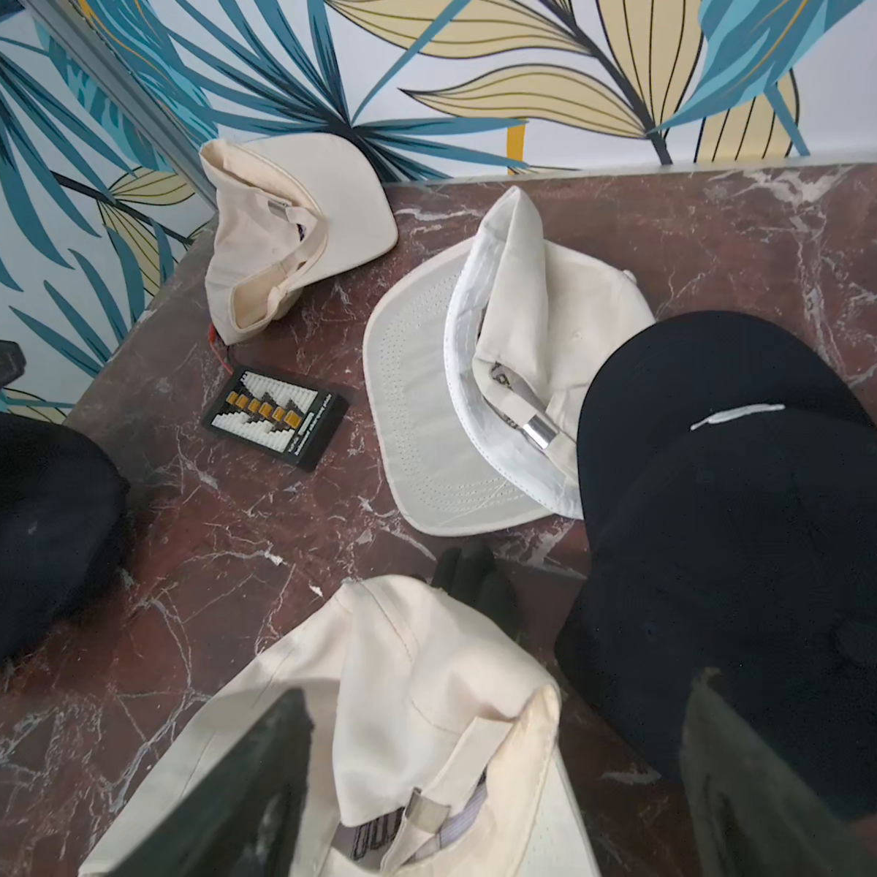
* **the small connector board at (273,412) horizontal side vs hand:** Left
* **the small connector board at (273,412) offset from the gripper tips along pointing direction:** 13.3 inches
